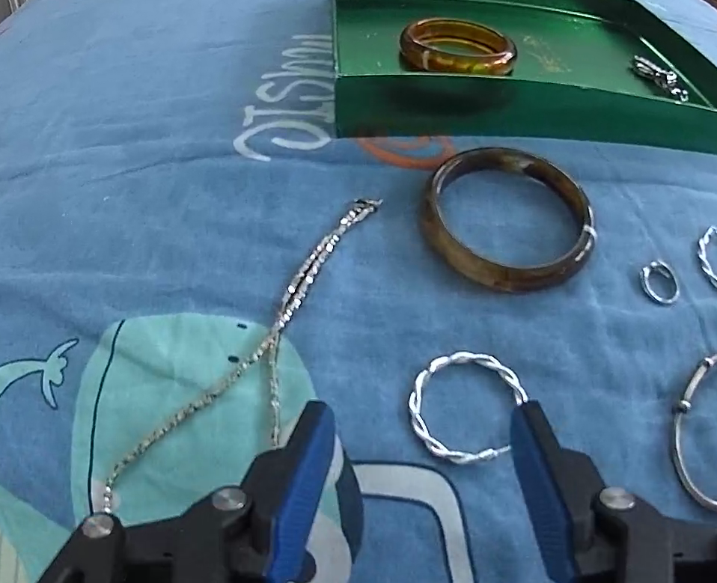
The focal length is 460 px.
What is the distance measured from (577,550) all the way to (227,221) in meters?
0.173

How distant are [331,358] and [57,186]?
0.187m

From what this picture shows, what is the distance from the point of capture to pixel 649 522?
6.2 centimetres

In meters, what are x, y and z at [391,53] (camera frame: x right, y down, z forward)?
(0.018, -0.156, 0.272)

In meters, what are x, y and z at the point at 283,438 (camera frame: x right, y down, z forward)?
(-0.025, 0.047, 0.143)

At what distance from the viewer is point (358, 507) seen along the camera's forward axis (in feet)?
0.431

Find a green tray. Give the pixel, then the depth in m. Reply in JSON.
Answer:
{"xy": [543, 127], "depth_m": 0.218}

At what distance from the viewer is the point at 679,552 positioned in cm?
5.7

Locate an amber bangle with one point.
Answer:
(456,44)

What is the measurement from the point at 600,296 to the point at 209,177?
0.181 meters

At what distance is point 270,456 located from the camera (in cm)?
9.7

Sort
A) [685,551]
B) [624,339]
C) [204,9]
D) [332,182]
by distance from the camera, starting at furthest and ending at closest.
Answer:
[204,9], [332,182], [624,339], [685,551]

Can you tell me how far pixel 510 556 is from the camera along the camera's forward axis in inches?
4.74

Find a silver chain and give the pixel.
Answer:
[263,350]

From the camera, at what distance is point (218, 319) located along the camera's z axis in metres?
0.166

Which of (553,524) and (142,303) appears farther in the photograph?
(142,303)

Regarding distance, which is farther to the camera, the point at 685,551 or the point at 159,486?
the point at 159,486

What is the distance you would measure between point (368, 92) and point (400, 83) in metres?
0.015

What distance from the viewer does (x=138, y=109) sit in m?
0.244

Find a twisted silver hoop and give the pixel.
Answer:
(465,407)

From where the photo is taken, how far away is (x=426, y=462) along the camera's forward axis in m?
0.138

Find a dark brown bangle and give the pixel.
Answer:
[507,228]
